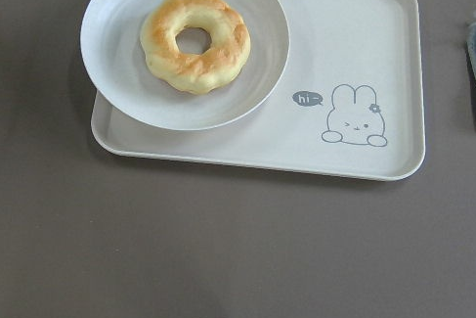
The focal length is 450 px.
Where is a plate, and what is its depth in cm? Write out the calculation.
Location: (121, 3)
Edges: (80, 41), (288, 41)
Apparent size = 288 - 80 = 208 px
Real size ~ 19.9 cm
Distance from the camera = focal length * real size / apparent size = 450 * 19.9 / 208 = 43.1 cm
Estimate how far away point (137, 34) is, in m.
0.461
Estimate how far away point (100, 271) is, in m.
0.399
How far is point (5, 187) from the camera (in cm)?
42.9
